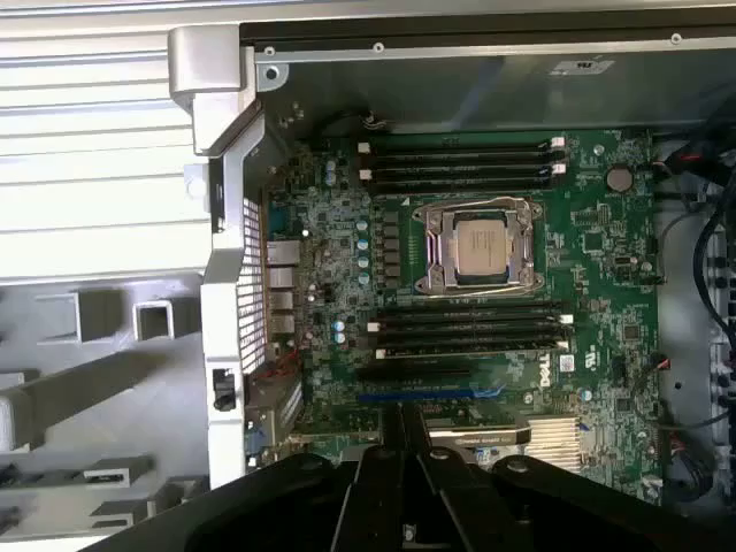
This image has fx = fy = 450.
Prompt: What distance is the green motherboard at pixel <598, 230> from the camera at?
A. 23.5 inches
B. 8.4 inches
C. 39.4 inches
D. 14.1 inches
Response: D.

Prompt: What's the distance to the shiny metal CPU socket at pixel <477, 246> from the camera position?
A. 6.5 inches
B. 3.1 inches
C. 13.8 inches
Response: C.

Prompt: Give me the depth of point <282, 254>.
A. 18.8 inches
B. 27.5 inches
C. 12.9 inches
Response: C.

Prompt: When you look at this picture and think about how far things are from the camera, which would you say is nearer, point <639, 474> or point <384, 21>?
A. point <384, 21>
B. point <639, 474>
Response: A.

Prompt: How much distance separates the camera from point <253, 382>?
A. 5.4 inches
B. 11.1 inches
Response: B.

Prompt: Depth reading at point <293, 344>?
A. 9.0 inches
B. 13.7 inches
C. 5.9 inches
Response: B.

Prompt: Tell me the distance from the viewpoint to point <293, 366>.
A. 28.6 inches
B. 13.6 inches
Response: B.

